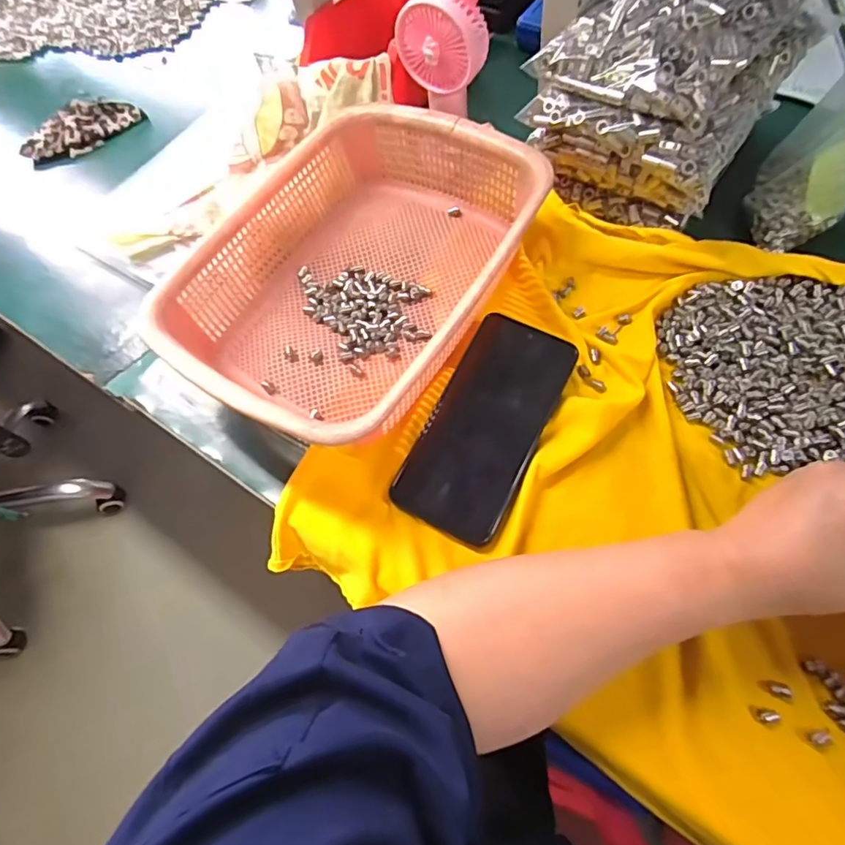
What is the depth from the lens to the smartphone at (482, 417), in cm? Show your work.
Edges: (540, 330), (435, 529)
Real span across the line of sight ≈ 16.2 cm
Span in pixels = sqrt((540 - 435)^2 + (529 - 330)^2) = 225 px
Focal length ≈ 540 px
Distance = focal length * real span / span in pixels = 540 * 16.2 / 225 = 38.9 cm
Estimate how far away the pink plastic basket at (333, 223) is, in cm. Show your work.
Edges: (467, 119), (243, 415)
Real span across the line of sight ≈ 29.5 cm
Span in pixels = sqrt((467 - 243)^2 + (415 - 119)^2) = 371 px
Distance = focal length * real span / span in pixels = 540 * 29.5 / 371 = 42.9 cm
